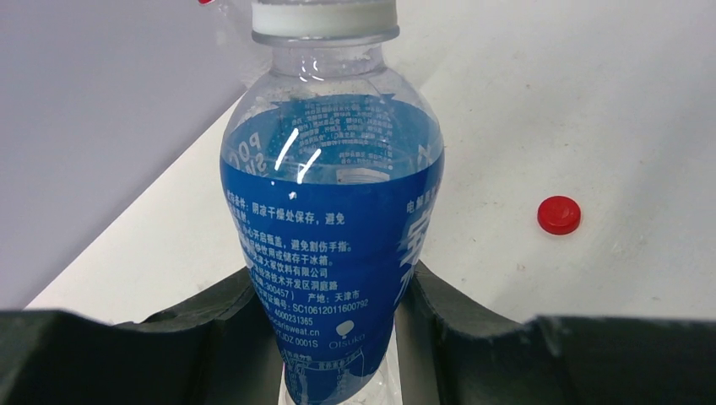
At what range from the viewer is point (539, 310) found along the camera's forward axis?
0.902ft

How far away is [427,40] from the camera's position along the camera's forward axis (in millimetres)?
499

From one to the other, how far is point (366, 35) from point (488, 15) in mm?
481

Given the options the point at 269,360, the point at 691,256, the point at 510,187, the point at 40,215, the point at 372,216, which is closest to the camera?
the point at 372,216

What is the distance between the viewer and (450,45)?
474mm

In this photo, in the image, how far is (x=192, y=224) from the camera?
0.492 m

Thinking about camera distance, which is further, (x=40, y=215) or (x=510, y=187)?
(x=40, y=215)

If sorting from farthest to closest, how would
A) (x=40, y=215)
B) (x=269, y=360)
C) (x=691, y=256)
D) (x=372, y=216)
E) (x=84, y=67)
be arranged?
(x=40, y=215) → (x=84, y=67) → (x=691, y=256) → (x=269, y=360) → (x=372, y=216)

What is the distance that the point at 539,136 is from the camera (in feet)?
1.159

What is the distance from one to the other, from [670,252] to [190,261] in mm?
479

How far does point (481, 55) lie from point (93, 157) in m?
0.547

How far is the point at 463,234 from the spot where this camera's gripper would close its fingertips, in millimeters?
210

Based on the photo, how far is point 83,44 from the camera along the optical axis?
45.4 cm

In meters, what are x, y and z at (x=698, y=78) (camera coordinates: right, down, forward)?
(0.303, -0.114, 0.320)

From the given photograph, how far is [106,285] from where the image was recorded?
0.497 metres

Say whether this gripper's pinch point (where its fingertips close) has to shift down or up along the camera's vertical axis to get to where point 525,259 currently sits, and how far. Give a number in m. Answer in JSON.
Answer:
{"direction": "down", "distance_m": 0.026}

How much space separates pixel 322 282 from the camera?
3.13 inches

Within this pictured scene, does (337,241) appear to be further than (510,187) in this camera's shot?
No

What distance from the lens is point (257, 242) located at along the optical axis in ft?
0.263

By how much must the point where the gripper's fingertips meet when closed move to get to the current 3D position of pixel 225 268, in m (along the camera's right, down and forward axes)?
(-0.147, 0.055, 0.278)

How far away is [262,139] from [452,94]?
39.5cm

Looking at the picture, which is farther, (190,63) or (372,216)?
(190,63)

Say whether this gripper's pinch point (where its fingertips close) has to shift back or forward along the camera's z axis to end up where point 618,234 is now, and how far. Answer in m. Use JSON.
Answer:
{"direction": "forward", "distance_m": 0.131}

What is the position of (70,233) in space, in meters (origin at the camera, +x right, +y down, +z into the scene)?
(-0.430, 0.039, 0.543)

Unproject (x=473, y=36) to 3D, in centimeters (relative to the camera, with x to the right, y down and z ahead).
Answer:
(15.1, -22.0, 46.8)

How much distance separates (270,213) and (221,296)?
0.029 m

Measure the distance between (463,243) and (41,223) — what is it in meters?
0.574
